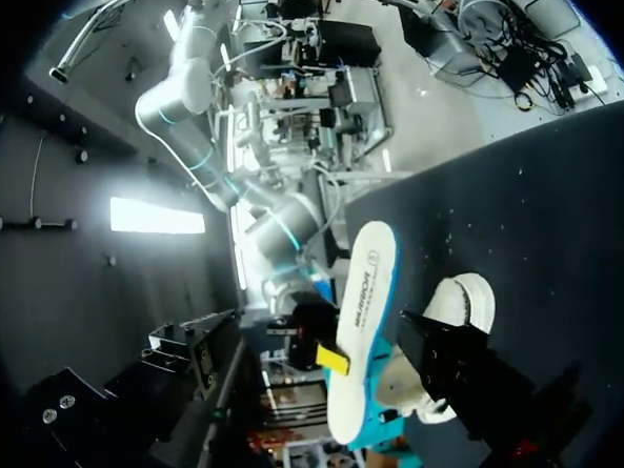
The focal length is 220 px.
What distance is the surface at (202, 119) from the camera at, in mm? 3981 millimetres.
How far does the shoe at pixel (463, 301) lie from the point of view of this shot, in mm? 193 millimetres.
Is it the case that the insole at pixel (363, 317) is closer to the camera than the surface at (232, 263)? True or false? True.
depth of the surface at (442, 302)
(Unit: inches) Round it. 9 inches.
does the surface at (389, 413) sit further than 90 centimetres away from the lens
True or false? False.
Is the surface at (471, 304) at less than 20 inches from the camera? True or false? True.
